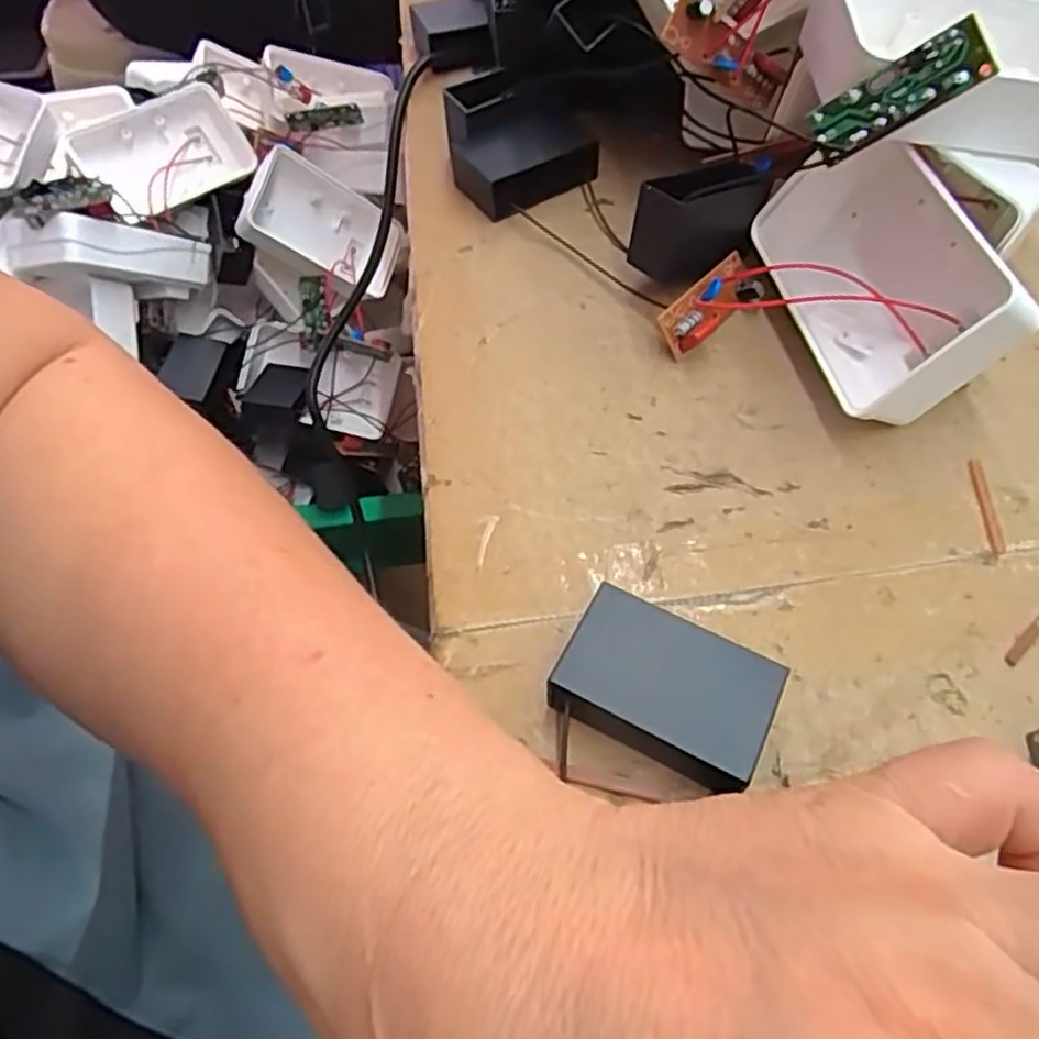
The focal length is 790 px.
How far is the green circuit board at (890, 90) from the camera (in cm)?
20.5
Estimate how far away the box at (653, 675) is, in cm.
18.5
